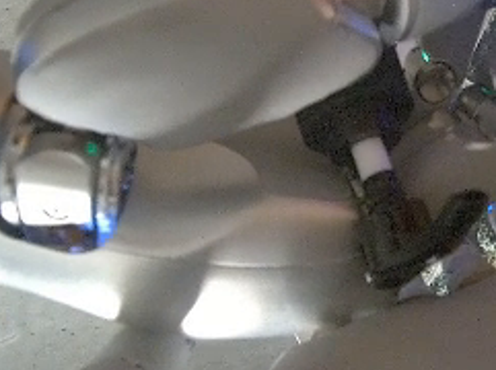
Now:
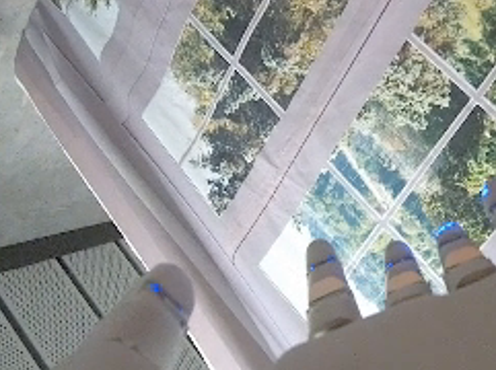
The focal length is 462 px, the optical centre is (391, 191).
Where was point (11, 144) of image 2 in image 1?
hidden
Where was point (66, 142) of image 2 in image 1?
hidden
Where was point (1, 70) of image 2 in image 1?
hidden
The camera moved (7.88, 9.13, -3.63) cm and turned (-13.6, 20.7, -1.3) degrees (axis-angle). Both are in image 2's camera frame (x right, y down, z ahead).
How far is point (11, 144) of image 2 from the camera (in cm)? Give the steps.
Match in image 1: hidden, so can't triangulate
Depth: about 118.3 cm
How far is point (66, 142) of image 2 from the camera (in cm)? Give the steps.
Match in image 1: hidden, so can't triangulate
Depth: about 89.0 cm
